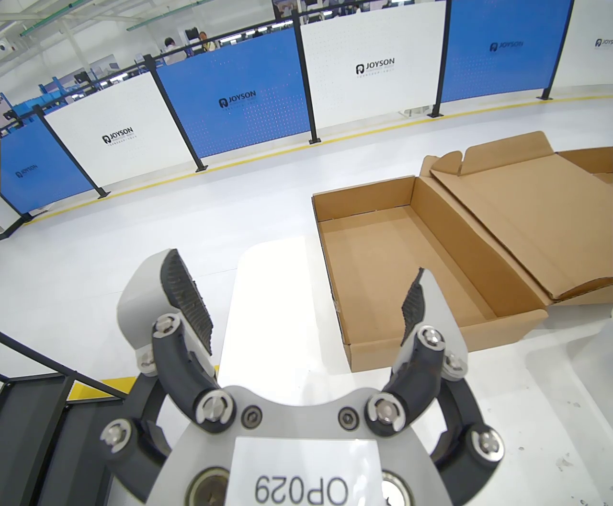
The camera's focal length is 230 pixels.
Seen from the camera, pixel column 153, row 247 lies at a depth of 180 cm.
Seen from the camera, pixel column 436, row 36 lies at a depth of 206 cm.
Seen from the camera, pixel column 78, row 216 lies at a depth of 248 cm.
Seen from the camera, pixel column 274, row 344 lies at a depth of 32 cm.
